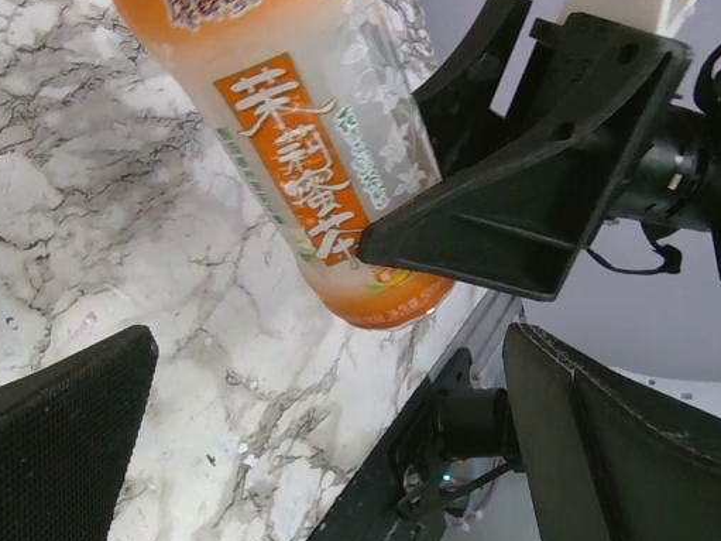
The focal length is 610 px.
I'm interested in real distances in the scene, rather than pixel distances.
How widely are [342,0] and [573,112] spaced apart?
0.096m

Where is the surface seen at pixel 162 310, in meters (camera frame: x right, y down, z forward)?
(-0.105, 0.021, 0.325)

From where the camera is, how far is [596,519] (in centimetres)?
9.7

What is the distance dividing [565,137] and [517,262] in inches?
1.99

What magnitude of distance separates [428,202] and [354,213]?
0.087ft

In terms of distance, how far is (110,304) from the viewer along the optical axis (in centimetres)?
29.6

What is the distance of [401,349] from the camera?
54.8 centimetres

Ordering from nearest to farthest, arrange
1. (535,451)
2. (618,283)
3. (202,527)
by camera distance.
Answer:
(535,451), (202,527), (618,283)

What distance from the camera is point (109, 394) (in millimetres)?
122

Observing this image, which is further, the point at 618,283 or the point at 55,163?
the point at 618,283

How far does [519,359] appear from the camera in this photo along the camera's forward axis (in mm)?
139

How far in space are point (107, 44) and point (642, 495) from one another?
12.79 inches

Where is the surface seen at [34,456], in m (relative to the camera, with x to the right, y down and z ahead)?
(-0.050, 0.028, 0.093)

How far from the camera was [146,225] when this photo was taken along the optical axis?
322mm

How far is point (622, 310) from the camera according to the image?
780 millimetres

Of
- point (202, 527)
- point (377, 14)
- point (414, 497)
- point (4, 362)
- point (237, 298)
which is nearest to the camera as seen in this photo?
point (377, 14)

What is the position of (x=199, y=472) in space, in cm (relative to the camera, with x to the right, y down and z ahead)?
(-8.7, 10.9, 33.0)

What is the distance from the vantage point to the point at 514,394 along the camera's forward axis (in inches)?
5.66

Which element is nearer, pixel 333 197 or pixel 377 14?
pixel 377 14

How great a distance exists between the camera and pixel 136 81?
0.329 meters

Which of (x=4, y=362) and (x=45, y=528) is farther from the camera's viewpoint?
(x=4, y=362)

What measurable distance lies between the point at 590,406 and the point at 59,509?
0.089 metres

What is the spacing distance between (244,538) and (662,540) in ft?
1.044
